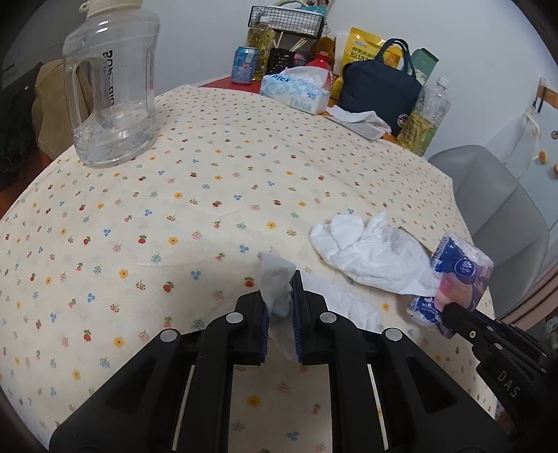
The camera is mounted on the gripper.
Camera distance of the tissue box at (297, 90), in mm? approximately 378 mm
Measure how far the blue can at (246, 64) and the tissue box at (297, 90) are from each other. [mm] approximately 211 mm
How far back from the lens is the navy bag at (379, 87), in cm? approximately 43.3 cm
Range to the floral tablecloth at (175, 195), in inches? approximately 7.1 in
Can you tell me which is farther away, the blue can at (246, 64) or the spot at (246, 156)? the blue can at (246, 64)
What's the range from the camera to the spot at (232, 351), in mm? approximately 62 mm
